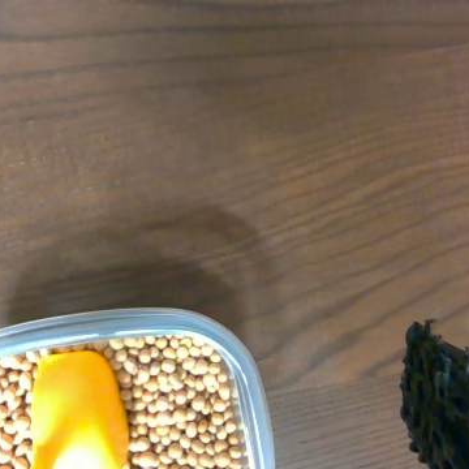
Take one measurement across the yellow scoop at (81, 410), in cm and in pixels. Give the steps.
True span ≈ 4.2 cm
Endpoints: (31, 410), (124, 410)
Apparent span = 124 − 31 = 93 px
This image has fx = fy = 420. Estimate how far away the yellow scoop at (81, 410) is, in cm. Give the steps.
Distance from the camera = focal length × true span ÷ apparent span = 420 × 4.2 ÷ 93 = 19.0 cm
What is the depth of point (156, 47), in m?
0.259
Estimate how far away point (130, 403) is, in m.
0.208
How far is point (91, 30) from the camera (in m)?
0.260
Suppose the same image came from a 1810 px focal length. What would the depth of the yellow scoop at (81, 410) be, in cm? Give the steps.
Distance from the camera = focal length × true span ÷ apparent span = 1810 × 4.2 ÷ 93 = 81.7 cm
